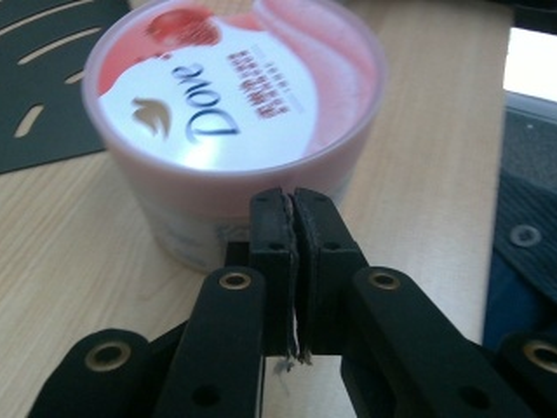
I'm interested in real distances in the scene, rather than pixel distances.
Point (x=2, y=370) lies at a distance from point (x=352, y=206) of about 16 cm.
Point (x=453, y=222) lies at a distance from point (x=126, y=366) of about 16 cm.
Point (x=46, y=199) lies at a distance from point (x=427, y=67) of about 23 cm.
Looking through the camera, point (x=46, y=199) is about 17 cm away.
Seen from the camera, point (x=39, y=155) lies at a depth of 19 cm.
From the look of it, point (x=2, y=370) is 13 cm from the camera.
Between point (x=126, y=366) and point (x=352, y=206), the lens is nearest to point (x=126, y=366).
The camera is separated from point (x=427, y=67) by 24 cm.
